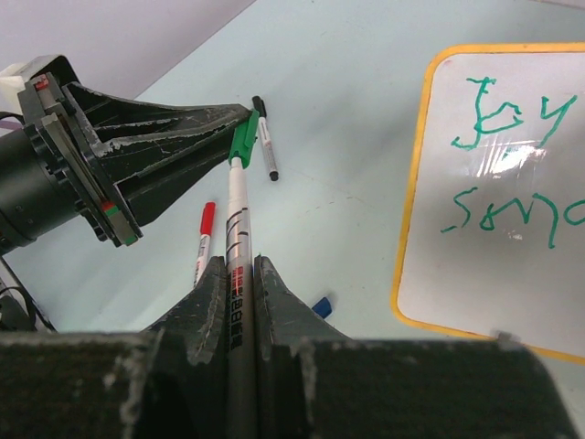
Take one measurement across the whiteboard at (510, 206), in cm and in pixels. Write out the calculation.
True size ≈ 19.8 cm
Edge pixels: (510, 45), (510, 333)
Size in the image = 333 − 45 = 288 px
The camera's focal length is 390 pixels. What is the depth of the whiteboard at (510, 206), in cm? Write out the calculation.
Distance = focal length × true size / size in the image = 390 × 19.8 / 288 = 26.8 cm
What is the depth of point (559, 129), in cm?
24.4
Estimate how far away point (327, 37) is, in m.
0.572
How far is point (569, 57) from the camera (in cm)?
23.3
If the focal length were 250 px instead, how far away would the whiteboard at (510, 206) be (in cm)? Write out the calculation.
Distance = focal length × true size / size in the image = 250 × 19.8 / 288 = 17.2 cm
